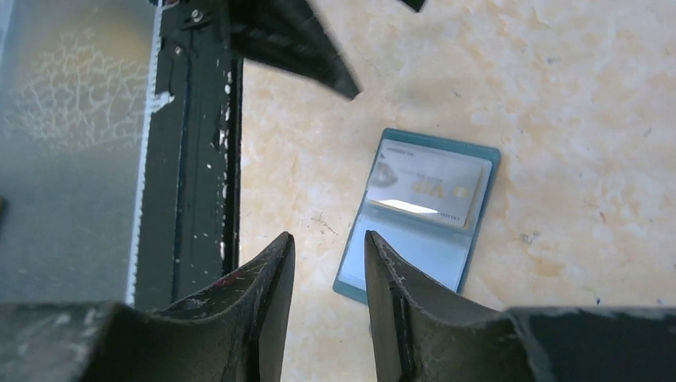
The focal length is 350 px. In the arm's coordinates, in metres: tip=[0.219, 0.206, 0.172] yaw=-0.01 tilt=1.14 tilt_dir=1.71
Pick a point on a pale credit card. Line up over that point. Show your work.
Pale credit card: pixel (423, 181)
Where the gripper would land: (387, 261)
Error right in the image ≈ 0.034 m
Error up in the image ≈ 0.066 m
Image right, in the arm's axes = (cos(yaw), sin(yaw)) = (cos(-0.01), sin(-0.01)) = (1.000, -0.010)
Image up, in the arm's axes = (-sin(yaw), cos(yaw)) = (0.010, 1.000)
Move = error right * image right + error up * image up = 0.034 * (1.000, -0.010) + 0.066 * (0.010, 1.000) = (0.035, 0.066) m
New position = tip + move = (0.219, 0.206) + (0.035, 0.066) = (0.254, 0.272) m
Distance to move = sqrt(0.035^2 + 0.066^2) = 0.075 m
Lined up before moving (within 0.02 m)? 0.075 >= 0.02, so no
